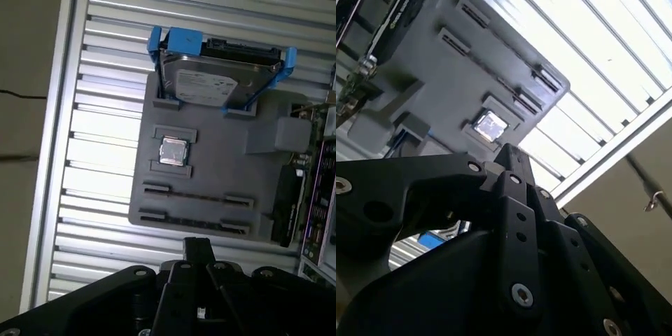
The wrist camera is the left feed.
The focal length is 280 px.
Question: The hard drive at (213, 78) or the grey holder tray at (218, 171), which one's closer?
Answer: The hard drive, by the look of it.

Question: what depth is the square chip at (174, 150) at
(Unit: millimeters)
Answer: The camera is 356 mm from the square chip at (174, 150).

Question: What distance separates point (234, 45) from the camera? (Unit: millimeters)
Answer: Somewhere near 218 mm.

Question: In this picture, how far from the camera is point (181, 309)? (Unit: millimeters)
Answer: The camera is 81 mm from point (181, 309).

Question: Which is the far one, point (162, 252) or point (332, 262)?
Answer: Point (162, 252), it's more distant.

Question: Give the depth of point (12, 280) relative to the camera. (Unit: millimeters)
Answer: Approximately 1182 mm.

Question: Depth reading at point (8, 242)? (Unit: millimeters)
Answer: Maybe 1171 mm.

